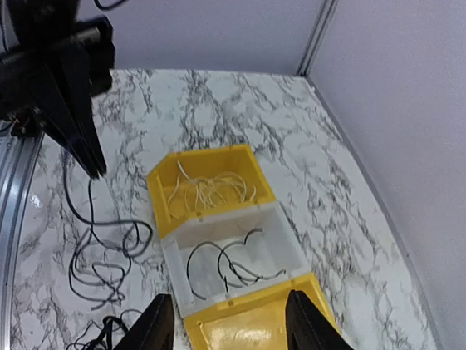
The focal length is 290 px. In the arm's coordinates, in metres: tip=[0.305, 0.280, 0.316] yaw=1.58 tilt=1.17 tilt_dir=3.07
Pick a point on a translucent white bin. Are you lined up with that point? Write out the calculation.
Translucent white bin: at (271, 253)
Going straight down, the gripper lands at: (184, 349)
Offset right in the picture ≈ 0.131 m
Offset up in the picture ≈ 0.156 m
Picture right, in the arm's axes = (cos(yaw), sin(yaw)) = (cos(1.58), sin(1.58)) = (-0.009, 1.000)
Picture up, in the arm's axes = (-sin(yaw), cos(yaw)) = (-1.000, -0.009)
Move = offset right × picture right + offset up × picture up = 0.131 × (-0.009, 1.000) + 0.156 × (-1.000, -0.009) = (-0.157, 0.130) m
New position = tip + move = (0.305, 0.280) + (-0.157, 0.130) = (0.148, 0.410) m
Length of the move = √((-0.157)² + 0.130²) = 0.204 m
Lined up (within 0.02 m)? 0.204 ≥ 0.02, so no
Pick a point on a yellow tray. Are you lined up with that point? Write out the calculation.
Yellow tray: at (210, 163)
Going straight down, the gripper lands at: (184, 349)
Offset right in the picture ≈ 0.023 m
Offset up in the picture ≈ 0.295 m
Picture right, in the arm's axes = (cos(yaw), sin(yaw)) = (cos(1.58), sin(1.58)) = (-0.009, 1.000)
Picture up, in the arm's axes = (-sin(yaw), cos(yaw)) = (-1.000, -0.009)
Move = offset right × picture right + offset up × picture up = 0.023 × (-0.009, 1.000) + 0.295 × (-1.000, -0.009) = (-0.295, 0.020) m
New position = tip + move = (0.305, 0.280) + (-0.295, 0.020) = (0.010, 0.300) m
Length of the move = √((-0.295)² + 0.020²) = 0.296 m
Lined up (within 0.02 m)? 0.296 ≥ 0.02, so no
